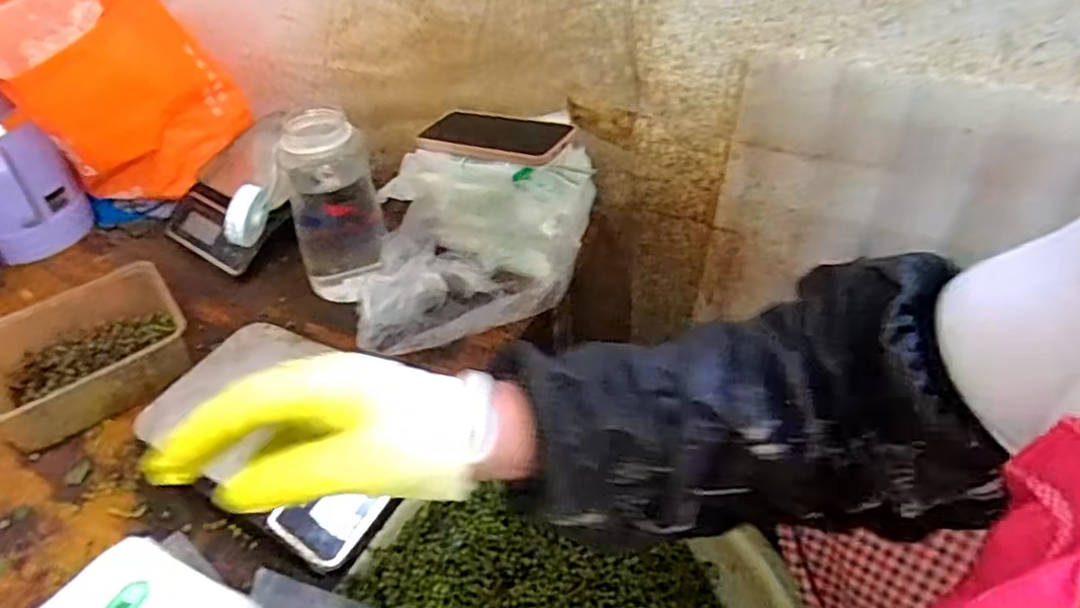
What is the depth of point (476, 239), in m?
0.608
